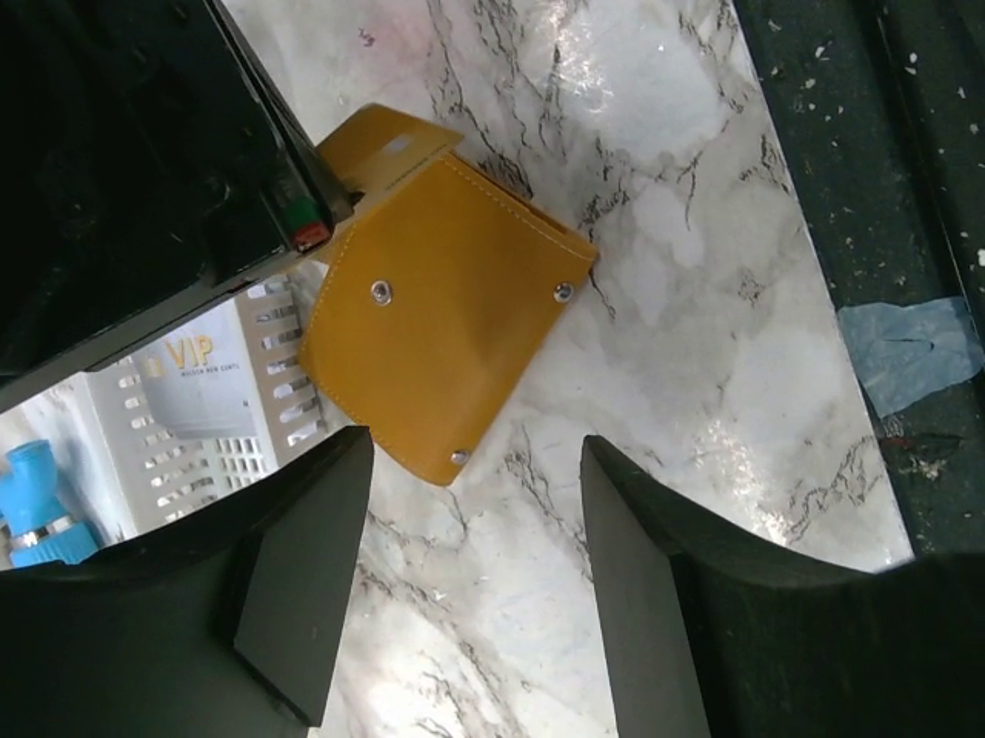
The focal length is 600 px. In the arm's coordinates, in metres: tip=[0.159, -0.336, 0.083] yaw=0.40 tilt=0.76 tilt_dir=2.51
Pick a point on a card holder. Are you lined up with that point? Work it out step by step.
Card holder: at (447, 288)
Where the gripper would land, going straight down: (563, 387)
Gap right in the image ≈ -0.036 m
Gap up in the image ≈ 0.034 m
Image right, in the arm's axes = (cos(yaw), sin(yaw)) = (cos(0.40), sin(0.40)) = (0.921, 0.389)
Image up, in the arm's axes = (-sin(yaw), cos(yaw)) = (-0.389, 0.921)
Move = gap right · image right + gap up · image up = -0.036 · (0.921, 0.389) + 0.034 · (-0.389, 0.921) = (-0.046, 0.017) m
Target = tip + move = (0.159, -0.336) + (-0.046, 0.017) = (0.113, -0.319) m
Length of the move = √((-0.046)² + 0.017²) = 0.049 m
Lined up (within 0.02 m)? 0.049 ≥ 0.02, so no
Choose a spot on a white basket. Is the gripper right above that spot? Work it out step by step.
White basket: at (142, 477)
Where the gripper would land, going straight down: (563, 387)
Gap right in the image ≈ -0.189 m
Gap up in the image ≈ -0.056 m
Image right, in the arm's axes = (cos(yaw), sin(yaw)) = (cos(0.40), sin(0.40)) = (0.921, 0.389)
Image up, in the arm's axes = (-sin(yaw), cos(yaw)) = (-0.389, 0.921)
Move = gap right · image right + gap up · image up = -0.189 · (0.921, 0.389) + (-0.056) · (-0.389, 0.921) = (-0.152, -0.125) m
Target = tip + move = (0.159, -0.336) + (-0.152, -0.125) = (0.007, -0.461) m
Length of the move = √((-0.152)² + (-0.125)²) = 0.197 m
Lined up (within 0.02 m)? 0.197 ≥ 0.02, so no
